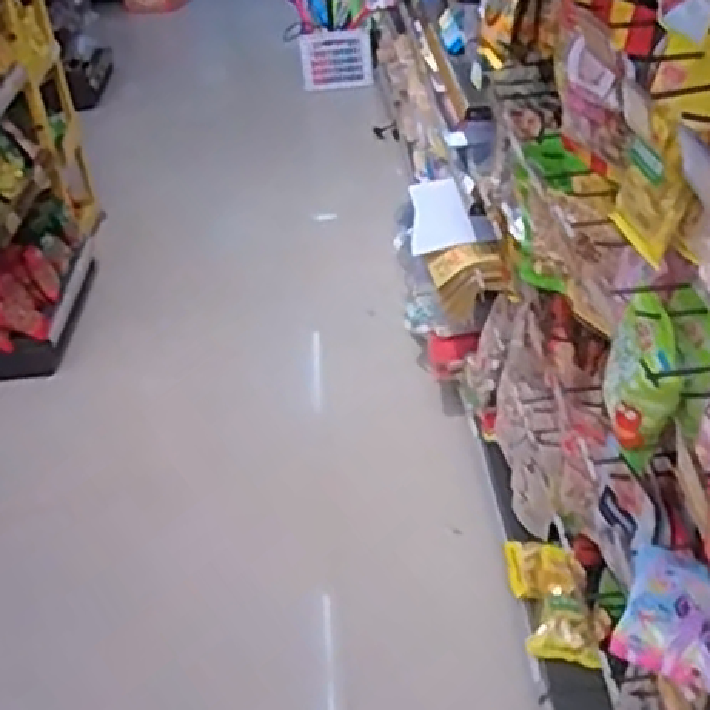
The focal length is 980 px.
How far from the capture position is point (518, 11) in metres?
1.490

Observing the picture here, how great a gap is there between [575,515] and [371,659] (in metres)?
0.935

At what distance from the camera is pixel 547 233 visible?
5.098 feet

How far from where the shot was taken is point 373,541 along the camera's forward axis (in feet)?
8.246

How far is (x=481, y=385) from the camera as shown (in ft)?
7.271

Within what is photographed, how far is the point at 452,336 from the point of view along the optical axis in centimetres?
247.5

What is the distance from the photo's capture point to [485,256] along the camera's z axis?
222.6 cm

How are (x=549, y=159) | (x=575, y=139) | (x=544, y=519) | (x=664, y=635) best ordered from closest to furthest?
(x=664, y=635)
(x=575, y=139)
(x=549, y=159)
(x=544, y=519)

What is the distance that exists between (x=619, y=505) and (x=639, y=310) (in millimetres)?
334

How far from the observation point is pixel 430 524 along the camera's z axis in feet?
7.790

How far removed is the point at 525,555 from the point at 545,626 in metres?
0.158

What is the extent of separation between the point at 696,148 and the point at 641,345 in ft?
1.235

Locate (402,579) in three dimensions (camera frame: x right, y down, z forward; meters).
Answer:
(0.116, 0.524, 2.342)

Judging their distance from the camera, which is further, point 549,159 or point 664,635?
point 549,159

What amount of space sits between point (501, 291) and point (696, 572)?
1.202 m

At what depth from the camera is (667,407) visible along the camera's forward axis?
105.4 cm

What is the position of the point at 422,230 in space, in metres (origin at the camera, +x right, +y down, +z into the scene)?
(0.185, -0.337, 2.609)

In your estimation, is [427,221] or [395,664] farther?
[427,221]

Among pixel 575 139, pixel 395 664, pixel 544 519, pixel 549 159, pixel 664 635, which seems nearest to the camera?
pixel 664 635

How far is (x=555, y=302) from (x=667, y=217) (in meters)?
0.771

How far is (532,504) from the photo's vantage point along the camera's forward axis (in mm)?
1954

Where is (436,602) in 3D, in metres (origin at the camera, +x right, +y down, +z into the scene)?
(0.189, 0.558, 2.261)
